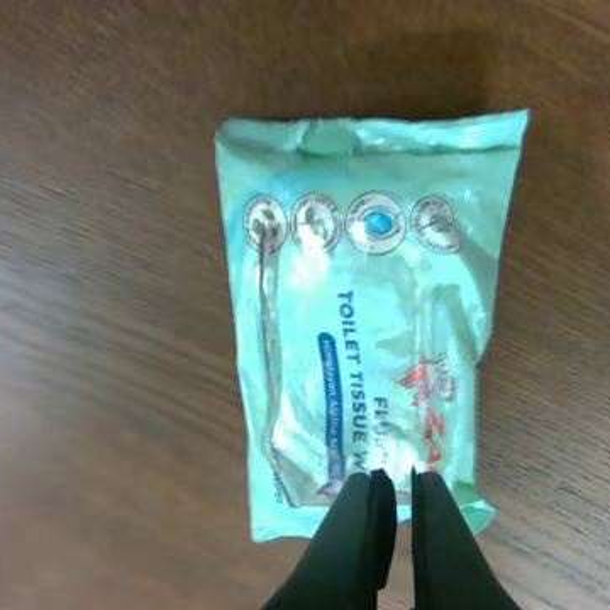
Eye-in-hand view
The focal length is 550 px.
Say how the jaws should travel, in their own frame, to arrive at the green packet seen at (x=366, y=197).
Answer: 0.5cm to the left, 4.1cm up and 5.1cm forward
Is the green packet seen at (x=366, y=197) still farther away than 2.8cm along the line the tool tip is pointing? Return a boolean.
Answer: true
